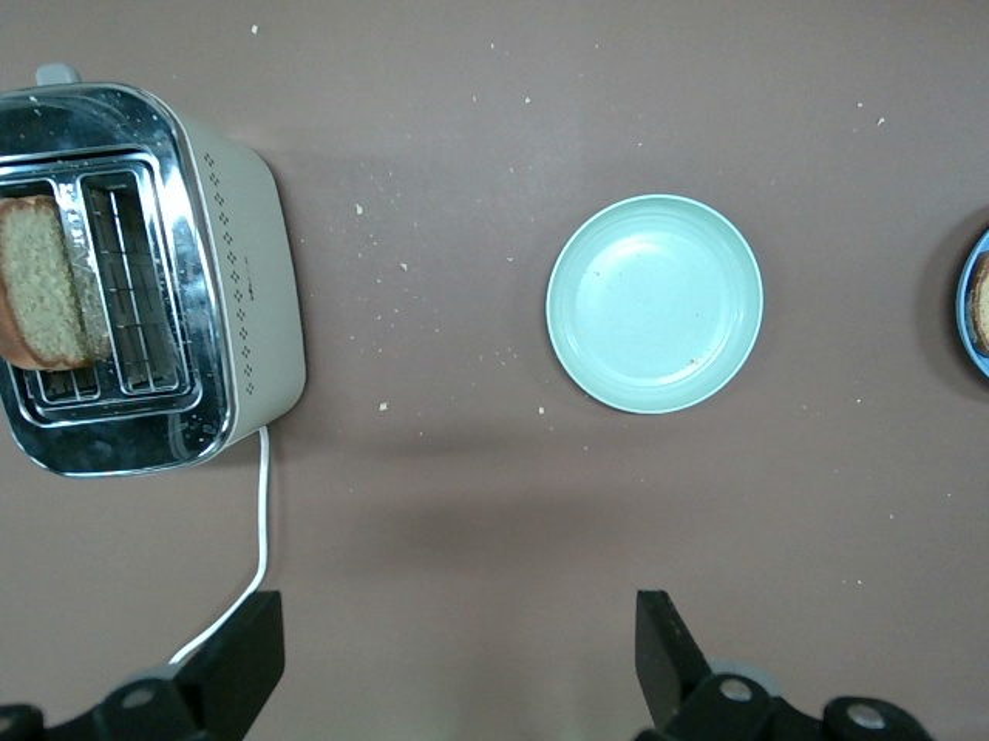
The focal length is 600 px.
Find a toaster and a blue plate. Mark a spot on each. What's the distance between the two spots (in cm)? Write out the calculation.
Toaster: pixel (173, 223), depth ≈ 37.1 cm
Blue plate: pixel (654, 300), depth ≈ 55.8 cm
Gap across the image ≈ 34.9 cm
Depth gap = 55.8 − 37.1 = 18.7 cm
Total distance = √(gap across the image² + depth gap²) = √(34.9² + 18.7²) = 39.6 cm
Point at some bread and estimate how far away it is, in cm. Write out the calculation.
Position in the image: (47, 335)
Edges: (54, 201), (54, 369)
Size in pixels = 369 − 201 = 168 px
Physical size ≈ 10.6 cm
Distance = focal length × physical size ÷ size in pixels = 600 × 10.6 ÷ 168 = 37.9 cm
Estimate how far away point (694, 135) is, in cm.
54.1
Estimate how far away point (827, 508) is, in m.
0.597
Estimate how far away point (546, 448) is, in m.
0.583
